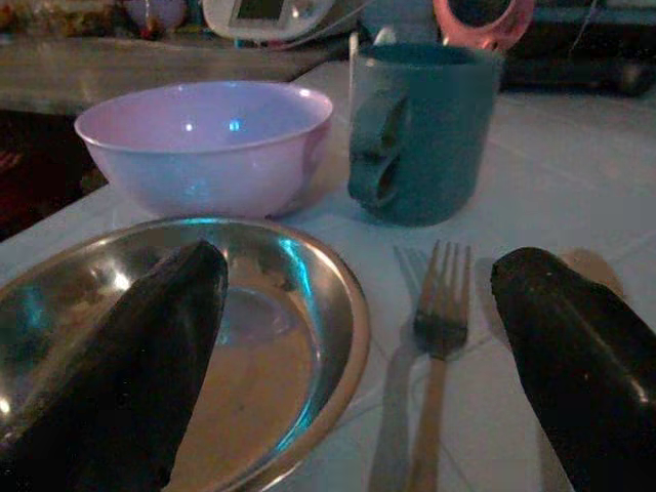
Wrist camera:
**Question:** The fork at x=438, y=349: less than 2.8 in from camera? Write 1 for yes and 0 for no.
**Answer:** 0

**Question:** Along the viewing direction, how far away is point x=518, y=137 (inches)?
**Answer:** 13.5 in.

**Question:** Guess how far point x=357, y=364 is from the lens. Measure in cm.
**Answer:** 12.0 cm.

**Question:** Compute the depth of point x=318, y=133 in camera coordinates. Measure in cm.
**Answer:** 20.6 cm.

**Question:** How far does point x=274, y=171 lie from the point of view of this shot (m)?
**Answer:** 0.197 m.

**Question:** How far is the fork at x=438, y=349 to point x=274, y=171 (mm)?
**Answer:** 108 mm.

